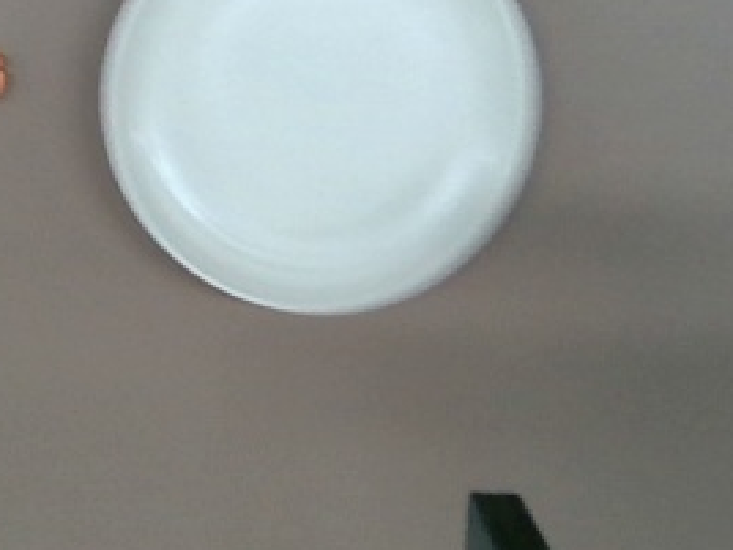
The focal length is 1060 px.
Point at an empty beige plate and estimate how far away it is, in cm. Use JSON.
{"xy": [321, 99], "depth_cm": 51.2}
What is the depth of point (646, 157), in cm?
51.7
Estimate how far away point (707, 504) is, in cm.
54.1
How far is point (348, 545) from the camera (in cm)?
55.0
